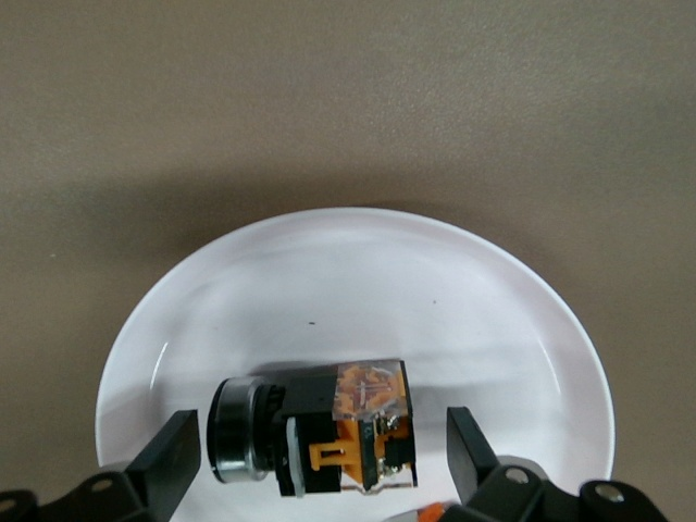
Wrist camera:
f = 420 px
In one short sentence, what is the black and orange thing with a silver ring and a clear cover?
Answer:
It looks like an electrical push-button or switch with its contact block attached.
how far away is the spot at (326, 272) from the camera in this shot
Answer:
14.6 centimetres.
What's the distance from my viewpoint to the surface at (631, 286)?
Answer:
15.1 centimetres.
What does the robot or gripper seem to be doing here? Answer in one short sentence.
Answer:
It seems to be picking up an object from a plate or placing it there.
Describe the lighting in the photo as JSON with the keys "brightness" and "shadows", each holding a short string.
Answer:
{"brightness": "moderate, somewhat dim on the table", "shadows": "soft"}
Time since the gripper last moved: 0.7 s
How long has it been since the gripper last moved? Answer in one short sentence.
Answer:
The gripper last moved 0.7 s ago.
